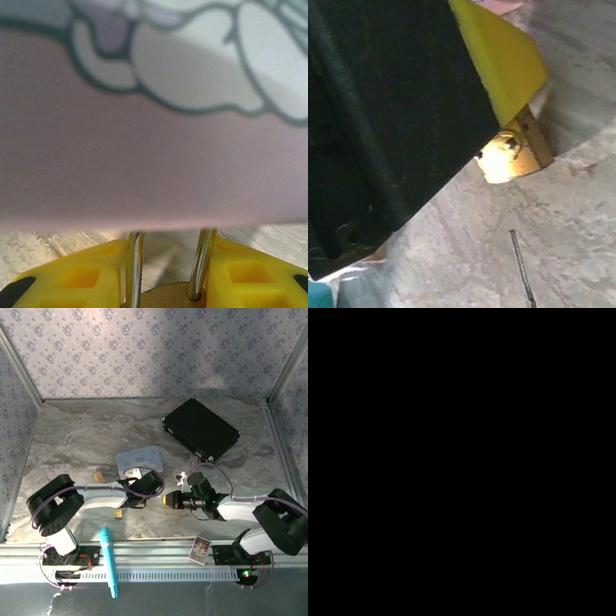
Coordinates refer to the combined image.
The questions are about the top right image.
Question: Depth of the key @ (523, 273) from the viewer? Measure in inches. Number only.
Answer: 5.8

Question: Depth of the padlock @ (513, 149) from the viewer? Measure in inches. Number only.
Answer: 5.3

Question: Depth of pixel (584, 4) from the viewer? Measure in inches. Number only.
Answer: 5.5

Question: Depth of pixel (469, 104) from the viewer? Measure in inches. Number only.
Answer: 4.3

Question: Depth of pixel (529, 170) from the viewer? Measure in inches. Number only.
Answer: 5.4

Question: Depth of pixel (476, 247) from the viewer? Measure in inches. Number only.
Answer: 6.9

